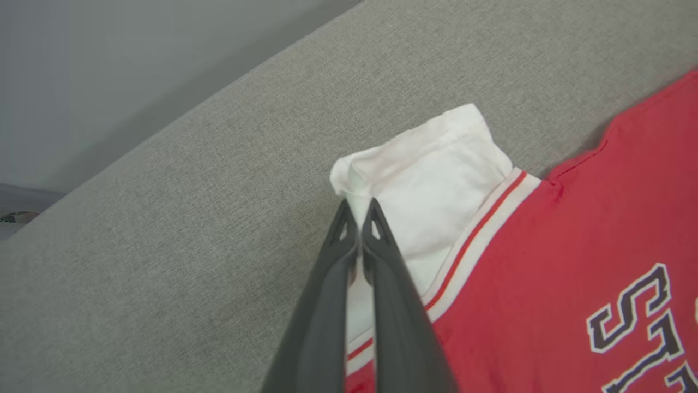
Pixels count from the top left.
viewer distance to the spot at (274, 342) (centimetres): 15.4
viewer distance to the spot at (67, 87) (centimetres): 30.6
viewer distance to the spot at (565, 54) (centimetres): 19.7
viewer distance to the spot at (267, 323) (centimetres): 15.6
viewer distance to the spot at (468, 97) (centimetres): 18.9
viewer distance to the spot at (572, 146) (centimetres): 17.8
